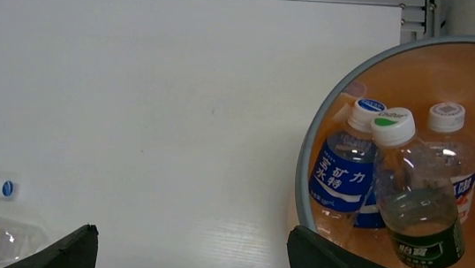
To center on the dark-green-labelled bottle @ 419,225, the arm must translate right.
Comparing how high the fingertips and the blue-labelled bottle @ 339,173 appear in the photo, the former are lower.
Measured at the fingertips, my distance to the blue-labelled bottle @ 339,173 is 25.5 centimeters.
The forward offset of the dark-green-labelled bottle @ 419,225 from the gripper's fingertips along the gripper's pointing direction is 9.8 centimeters.
